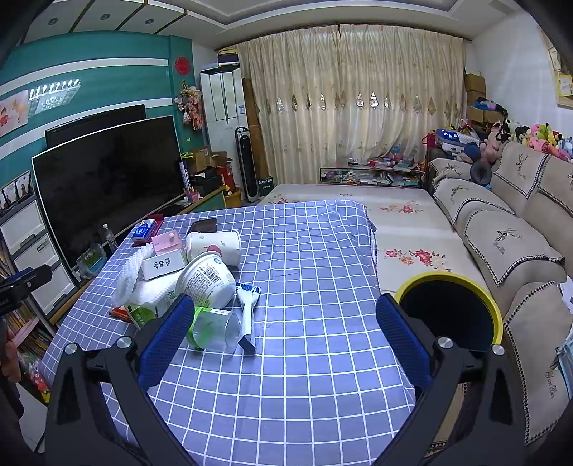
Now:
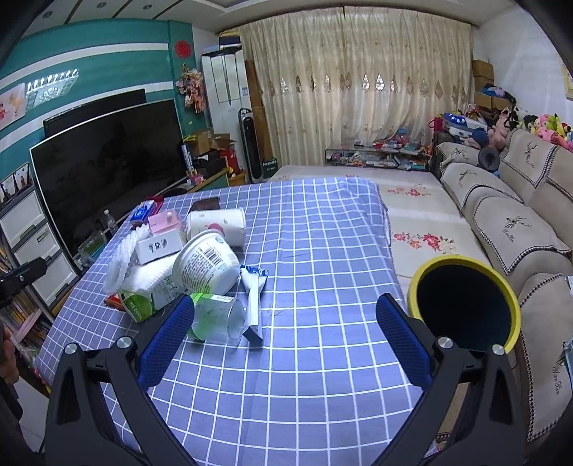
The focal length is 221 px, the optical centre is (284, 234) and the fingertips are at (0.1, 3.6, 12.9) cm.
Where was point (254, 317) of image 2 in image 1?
[248, 328]
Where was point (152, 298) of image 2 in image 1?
[156, 310]
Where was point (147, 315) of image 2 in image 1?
[149, 319]
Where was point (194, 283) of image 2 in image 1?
[195, 298]
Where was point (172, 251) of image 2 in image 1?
[175, 269]
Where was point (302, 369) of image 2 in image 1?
[290, 374]
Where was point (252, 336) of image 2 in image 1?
[246, 345]
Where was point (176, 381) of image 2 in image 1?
[178, 384]
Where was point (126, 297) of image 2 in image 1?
[132, 309]
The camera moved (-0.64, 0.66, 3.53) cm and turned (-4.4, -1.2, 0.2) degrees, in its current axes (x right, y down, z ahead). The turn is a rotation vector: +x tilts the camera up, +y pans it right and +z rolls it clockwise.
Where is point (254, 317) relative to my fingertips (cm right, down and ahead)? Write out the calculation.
In image 1: (248, 328)
Lens distortion: too large to triangulate
Estimated depth ≈ 20.0 cm
Right of the camera ≈ -2.9 cm
Down from the camera ≈ 7.9 cm
Offset = (right, down, depth) - fingertips = (-2.9, 7.9, 20.0) - (0.1, 3.6, 12.9) = (-3.0, 4.3, 7.1) cm
Would the fingertips close on that exact spot? no
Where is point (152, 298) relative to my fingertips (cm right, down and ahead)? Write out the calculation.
In image 1: (156, 310)
Lens distortion: too large to triangulate
Estimated depth ≈ 24.0 cm
Right of the camera ≈ -17.2 cm
Down from the camera ≈ 8.2 cm
Offset = (right, down, depth) - fingertips = (-17.2, 8.2, 24.0) - (0.1, 3.6, 12.9) = (-17.3, 4.6, 11.1) cm
Would the fingertips close on that exact spot? no
